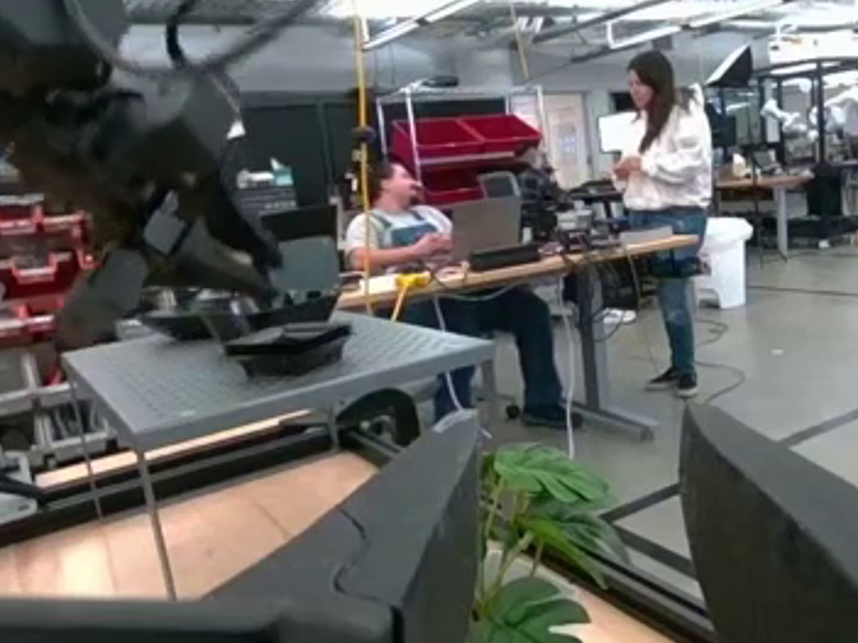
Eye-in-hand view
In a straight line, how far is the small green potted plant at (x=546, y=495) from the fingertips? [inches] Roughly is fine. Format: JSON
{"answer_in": 11}
